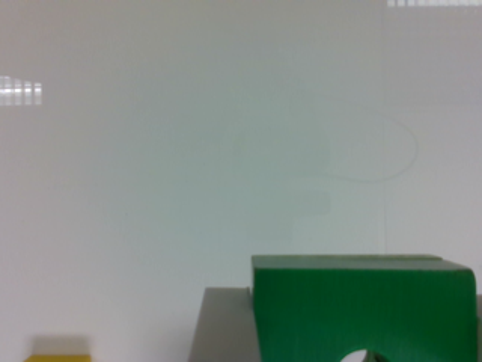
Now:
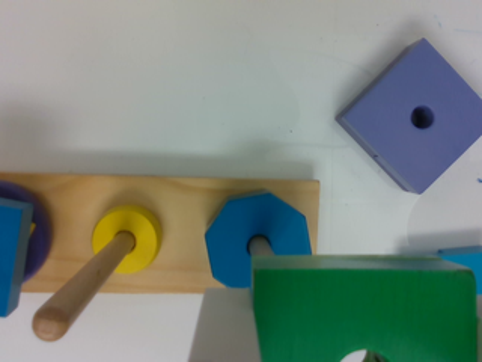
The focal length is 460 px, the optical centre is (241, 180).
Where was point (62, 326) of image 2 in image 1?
out of view
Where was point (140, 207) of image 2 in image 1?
out of view
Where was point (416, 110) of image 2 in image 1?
out of view
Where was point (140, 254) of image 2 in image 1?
out of view
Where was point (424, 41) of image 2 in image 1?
out of view
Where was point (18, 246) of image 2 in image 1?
out of view
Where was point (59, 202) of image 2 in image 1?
out of view
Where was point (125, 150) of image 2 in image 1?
out of view
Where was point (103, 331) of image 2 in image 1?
out of view
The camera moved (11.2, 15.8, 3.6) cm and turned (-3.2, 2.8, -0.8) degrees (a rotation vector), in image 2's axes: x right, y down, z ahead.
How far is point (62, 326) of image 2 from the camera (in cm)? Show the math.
Match in image 1: out of view, so can't triangulate
Estimated depth ≈ 17.2 cm
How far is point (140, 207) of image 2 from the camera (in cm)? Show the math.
Match in image 1: out of view, so can't triangulate
Estimated depth ≈ 33.0 cm
